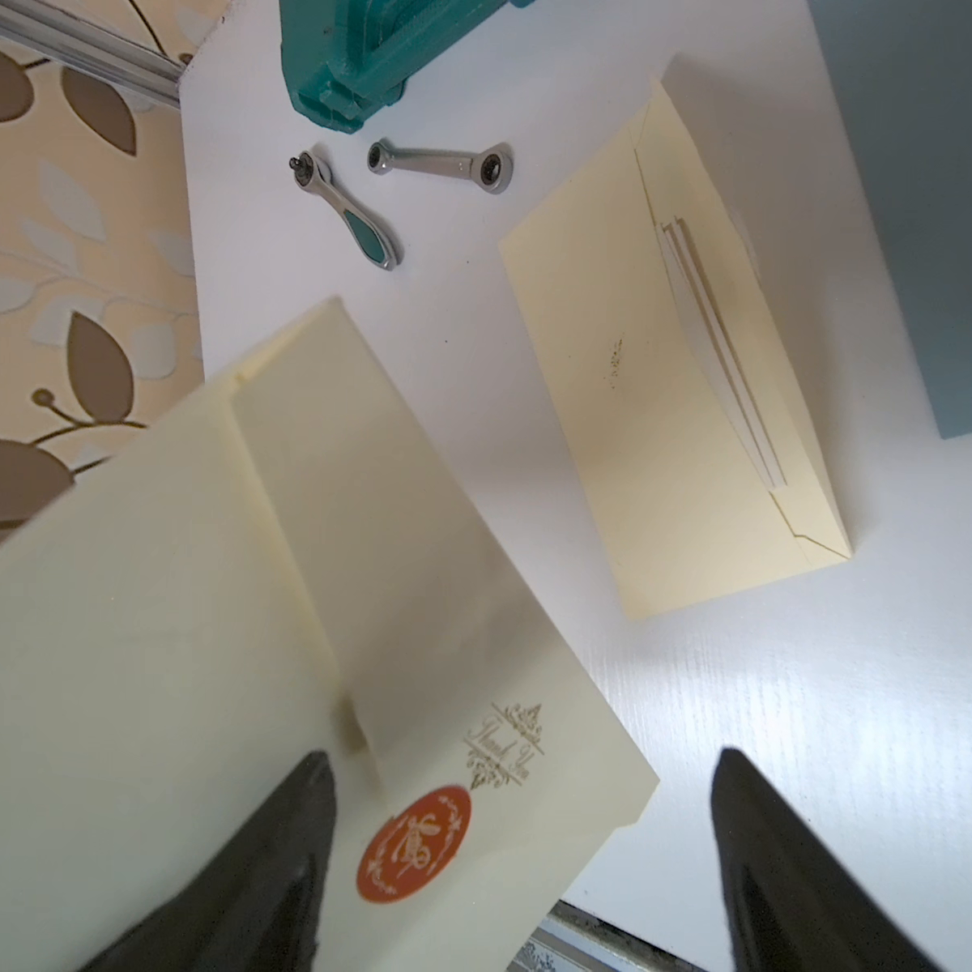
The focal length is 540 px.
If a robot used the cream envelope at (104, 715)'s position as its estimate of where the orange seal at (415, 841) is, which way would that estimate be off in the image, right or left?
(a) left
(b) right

a

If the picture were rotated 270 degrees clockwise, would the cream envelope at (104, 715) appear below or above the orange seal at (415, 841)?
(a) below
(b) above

a

